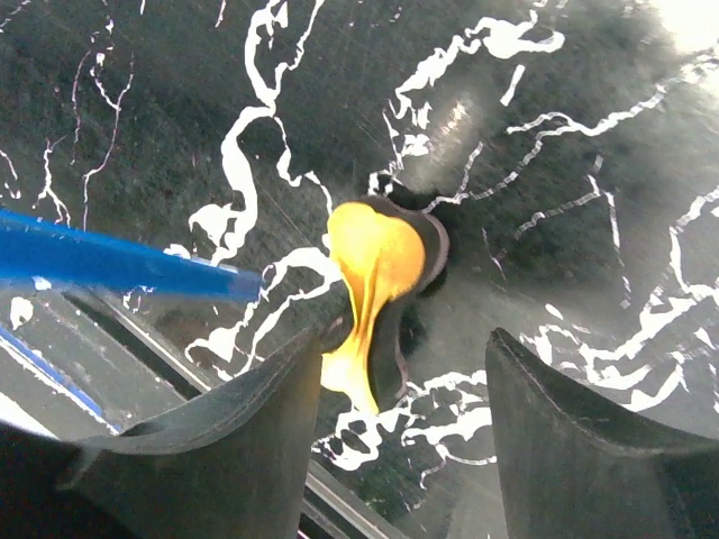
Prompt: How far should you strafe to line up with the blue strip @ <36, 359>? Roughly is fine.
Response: Left 212mm.

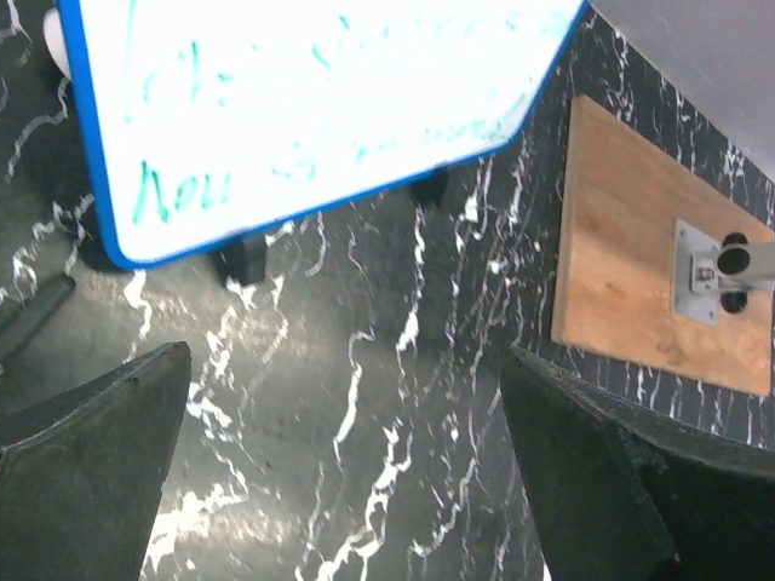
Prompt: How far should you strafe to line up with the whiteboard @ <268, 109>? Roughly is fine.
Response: Left 33mm.

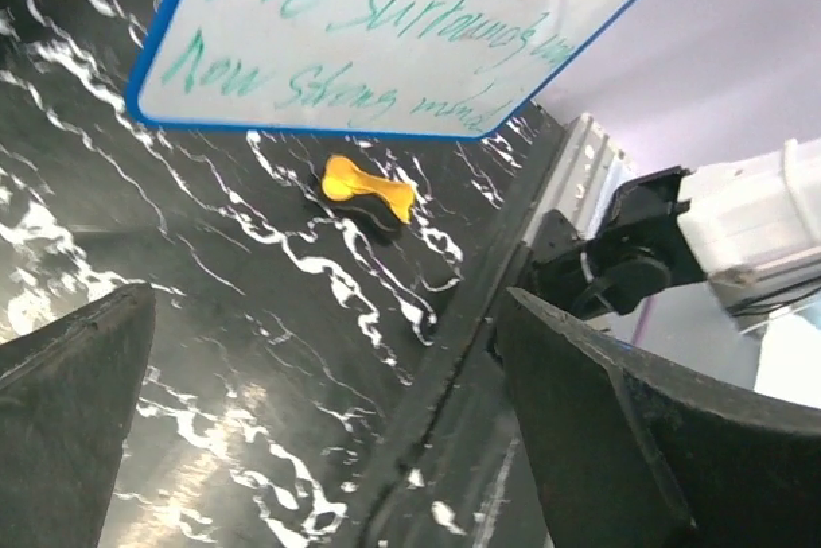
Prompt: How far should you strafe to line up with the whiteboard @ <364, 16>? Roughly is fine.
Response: Right 18mm.

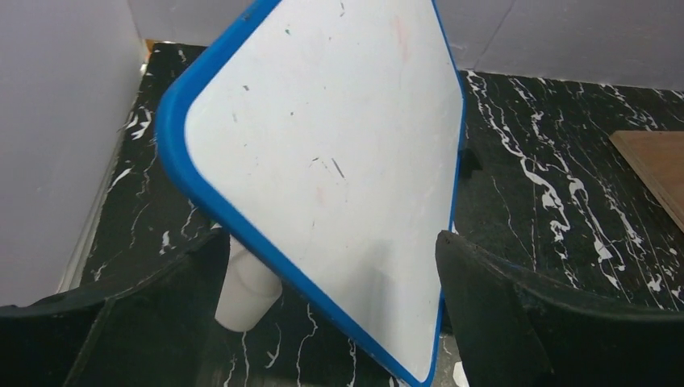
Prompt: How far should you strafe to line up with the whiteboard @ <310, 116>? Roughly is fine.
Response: Left 8mm.

